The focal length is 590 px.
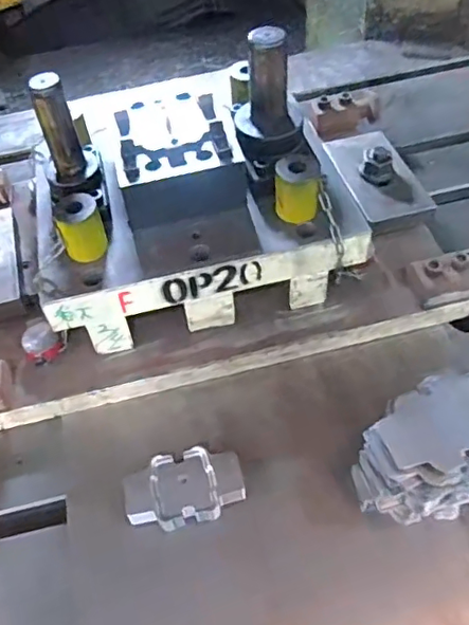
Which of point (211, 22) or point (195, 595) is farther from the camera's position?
point (211, 22)

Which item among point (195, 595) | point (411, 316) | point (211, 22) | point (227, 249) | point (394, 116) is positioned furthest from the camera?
point (211, 22)

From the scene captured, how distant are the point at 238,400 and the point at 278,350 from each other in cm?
6.7

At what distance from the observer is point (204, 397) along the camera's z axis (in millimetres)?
617

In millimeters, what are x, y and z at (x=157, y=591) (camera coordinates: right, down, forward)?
(-67, 237, 523)

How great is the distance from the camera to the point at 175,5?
6.392 feet

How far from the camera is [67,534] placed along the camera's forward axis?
21.54 inches

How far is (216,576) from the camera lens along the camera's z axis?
52.8 centimetres

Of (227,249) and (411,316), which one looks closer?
(227,249)

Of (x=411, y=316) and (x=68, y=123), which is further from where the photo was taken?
(x=411, y=316)

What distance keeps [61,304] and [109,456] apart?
15.9 cm

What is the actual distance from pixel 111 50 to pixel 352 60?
1244 millimetres

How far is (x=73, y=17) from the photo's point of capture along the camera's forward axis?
1.940 metres

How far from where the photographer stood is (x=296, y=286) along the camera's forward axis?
0.622 m

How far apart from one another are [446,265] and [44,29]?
183.1 centimetres

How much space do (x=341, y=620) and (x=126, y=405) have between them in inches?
10.73

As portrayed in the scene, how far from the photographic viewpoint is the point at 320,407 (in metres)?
0.615

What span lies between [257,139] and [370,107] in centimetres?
32.2

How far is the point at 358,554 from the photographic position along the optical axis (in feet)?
1.726

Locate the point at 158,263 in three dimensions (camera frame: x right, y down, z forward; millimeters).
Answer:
(-75, -48, 572)

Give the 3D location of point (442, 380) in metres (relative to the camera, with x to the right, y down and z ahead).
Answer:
(0.174, 0.056, 0.514)

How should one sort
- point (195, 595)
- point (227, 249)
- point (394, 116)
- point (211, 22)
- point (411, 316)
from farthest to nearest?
1. point (211, 22)
2. point (394, 116)
3. point (411, 316)
4. point (227, 249)
5. point (195, 595)

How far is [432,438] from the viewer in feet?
1.611
